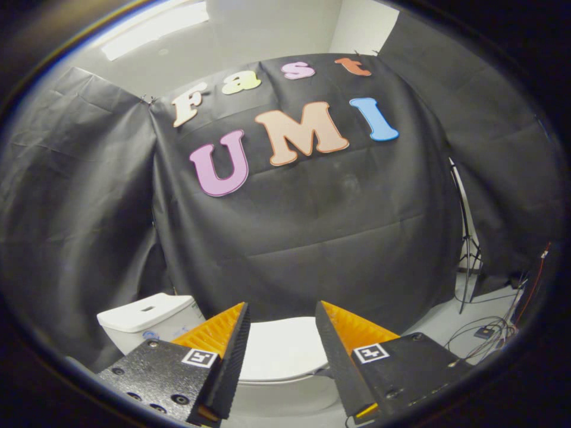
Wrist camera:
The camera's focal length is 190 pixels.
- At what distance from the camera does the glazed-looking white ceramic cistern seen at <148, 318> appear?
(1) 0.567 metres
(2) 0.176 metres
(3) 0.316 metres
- (3)
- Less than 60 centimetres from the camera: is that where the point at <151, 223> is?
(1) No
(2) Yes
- (1)
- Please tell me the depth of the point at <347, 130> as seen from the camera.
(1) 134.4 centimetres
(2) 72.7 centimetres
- (2)
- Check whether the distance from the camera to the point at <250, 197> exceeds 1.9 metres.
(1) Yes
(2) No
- (2)
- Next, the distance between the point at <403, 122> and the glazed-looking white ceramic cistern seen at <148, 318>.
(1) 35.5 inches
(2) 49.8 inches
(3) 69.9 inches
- (2)
